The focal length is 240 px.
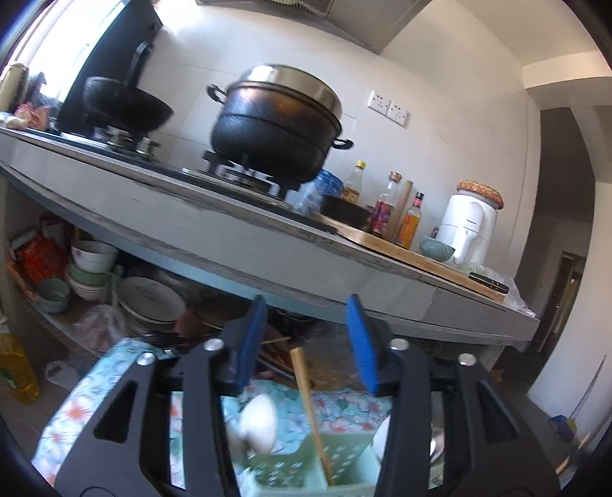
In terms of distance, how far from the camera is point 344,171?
803mm

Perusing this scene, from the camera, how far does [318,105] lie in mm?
388

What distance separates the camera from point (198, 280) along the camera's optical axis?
0.938 ft

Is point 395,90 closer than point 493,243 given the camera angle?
Yes

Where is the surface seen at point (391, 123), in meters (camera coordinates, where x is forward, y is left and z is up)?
(0.799, -0.333, 0.472)

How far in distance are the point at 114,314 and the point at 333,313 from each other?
1.620 feet

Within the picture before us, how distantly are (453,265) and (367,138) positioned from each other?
0.55 meters

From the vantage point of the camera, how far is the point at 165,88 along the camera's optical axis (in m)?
0.64

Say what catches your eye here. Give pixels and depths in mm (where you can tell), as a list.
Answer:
- wok (122, 101)
- wooden chopstick (312, 412): 156 mm
- green utensil holder (301, 466)
- grey counter (267, 244): 243 mm
- black pot (277, 129): 381 mm
- white appliance (468, 226): 653 mm

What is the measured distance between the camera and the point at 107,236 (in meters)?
0.24

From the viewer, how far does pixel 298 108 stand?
377 millimetres

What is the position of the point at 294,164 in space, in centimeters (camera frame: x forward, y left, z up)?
(42.6, 2.5, 14.9)

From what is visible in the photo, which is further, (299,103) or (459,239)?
(459,239)

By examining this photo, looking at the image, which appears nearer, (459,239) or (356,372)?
(356,372)

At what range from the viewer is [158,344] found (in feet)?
1.04

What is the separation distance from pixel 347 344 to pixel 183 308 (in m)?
0.43

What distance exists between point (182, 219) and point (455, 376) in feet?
0.84

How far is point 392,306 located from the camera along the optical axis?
11.20 inches
